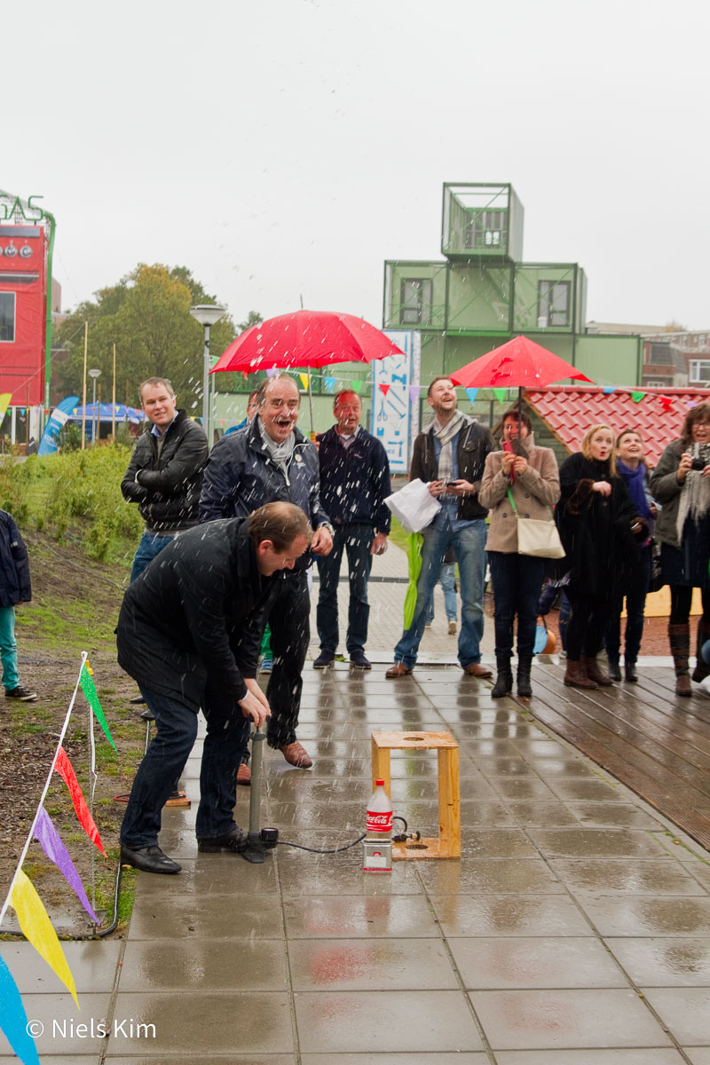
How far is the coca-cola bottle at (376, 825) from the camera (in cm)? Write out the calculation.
Opposite edges: (379, 779), (376, 871)
Actual span ≈ 38.6 cm
Span in pixels = √((379 - 376)² + (871 - 779)²) = 92 px
Focal length ≈ 1180 px
Depth = focal length · actual span / span in pixels = 1180 · 38.6 / 92 = 495.1 cm
